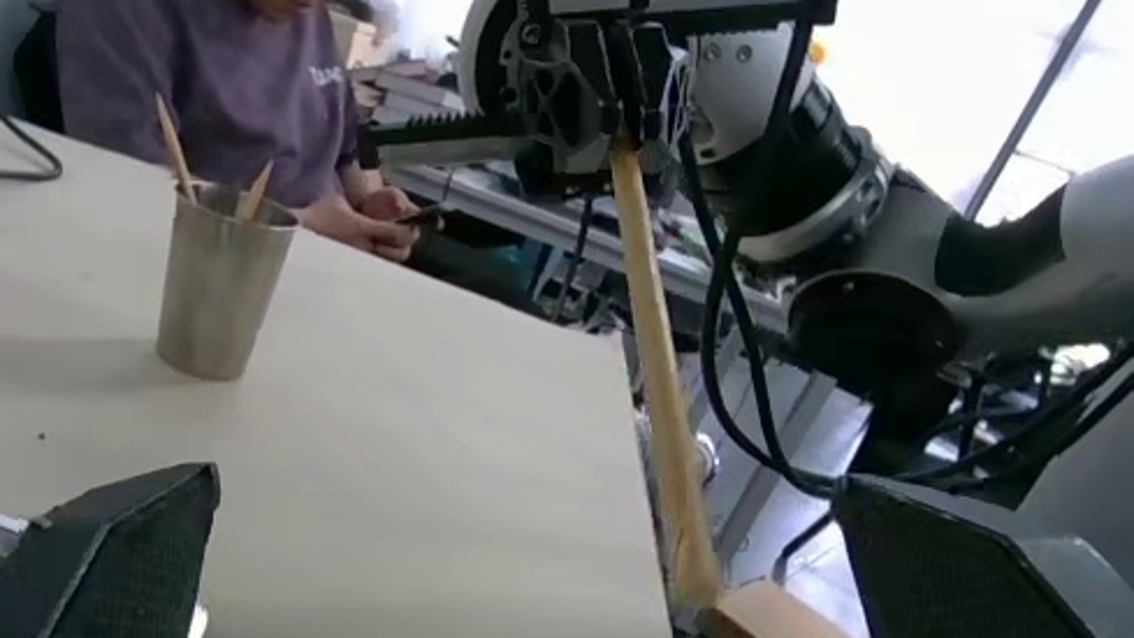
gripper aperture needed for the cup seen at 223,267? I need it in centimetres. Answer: 5.1
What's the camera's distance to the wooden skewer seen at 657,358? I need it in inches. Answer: 7.2
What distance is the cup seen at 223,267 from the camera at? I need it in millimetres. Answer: 440
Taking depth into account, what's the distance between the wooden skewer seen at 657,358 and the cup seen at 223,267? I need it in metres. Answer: 0.307
